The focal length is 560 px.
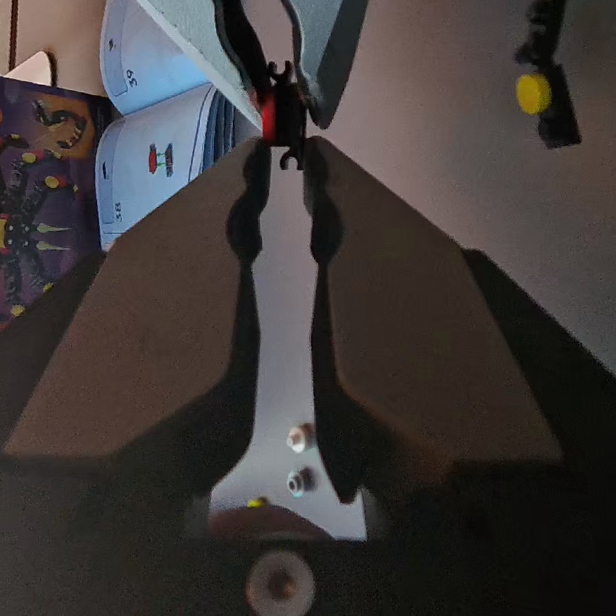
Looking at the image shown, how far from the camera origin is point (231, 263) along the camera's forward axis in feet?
0.303

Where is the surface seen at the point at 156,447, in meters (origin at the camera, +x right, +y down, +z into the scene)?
(-0.018, 0.015, 0.070)

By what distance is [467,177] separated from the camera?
15.1 cm

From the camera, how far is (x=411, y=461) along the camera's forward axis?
7.1cm

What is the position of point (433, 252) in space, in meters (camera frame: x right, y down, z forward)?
(0.021, -0.010, 0.095)

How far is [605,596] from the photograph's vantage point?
0.060 m

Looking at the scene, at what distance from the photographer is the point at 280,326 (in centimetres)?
21.2

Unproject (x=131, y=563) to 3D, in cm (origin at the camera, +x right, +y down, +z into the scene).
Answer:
(-1.6, 2.2, 5.7)

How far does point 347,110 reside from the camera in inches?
7.04

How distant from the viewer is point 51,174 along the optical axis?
0.281m

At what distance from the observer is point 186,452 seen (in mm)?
73

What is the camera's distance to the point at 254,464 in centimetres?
22.8
